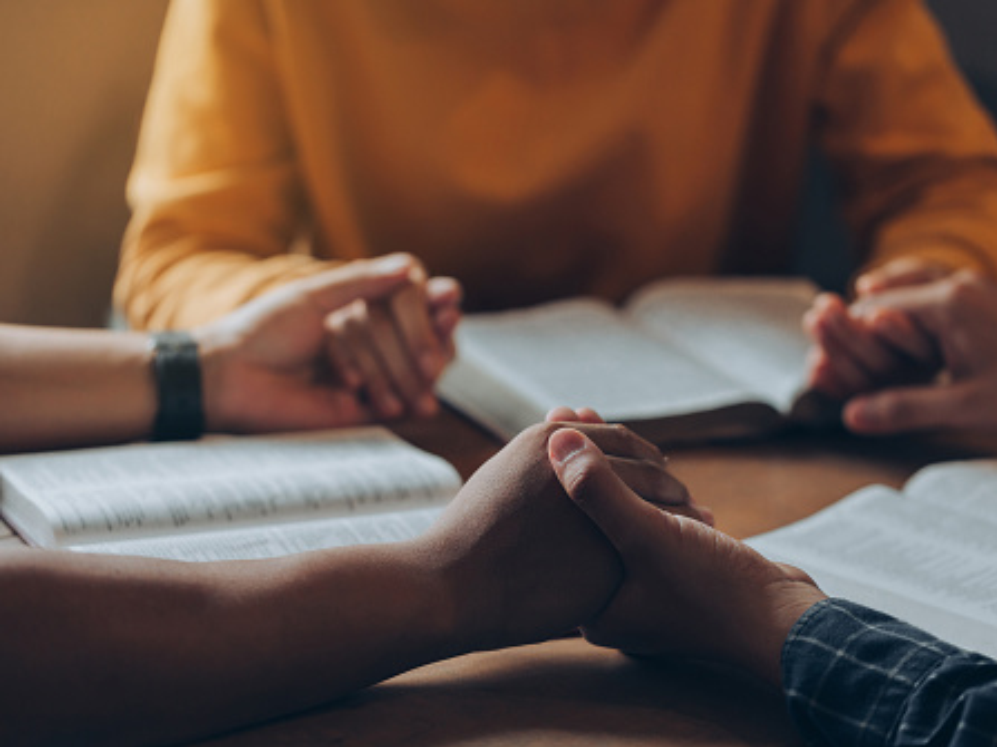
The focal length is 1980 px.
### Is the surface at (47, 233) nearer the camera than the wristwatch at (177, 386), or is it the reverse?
The wristwatch at (177, 386).

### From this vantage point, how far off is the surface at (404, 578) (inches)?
39 in.

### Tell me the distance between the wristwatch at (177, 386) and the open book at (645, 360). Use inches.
13 in.

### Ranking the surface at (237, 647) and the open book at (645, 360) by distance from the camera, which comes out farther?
The open book at (645, 360).

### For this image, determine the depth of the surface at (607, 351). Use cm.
140 cm.

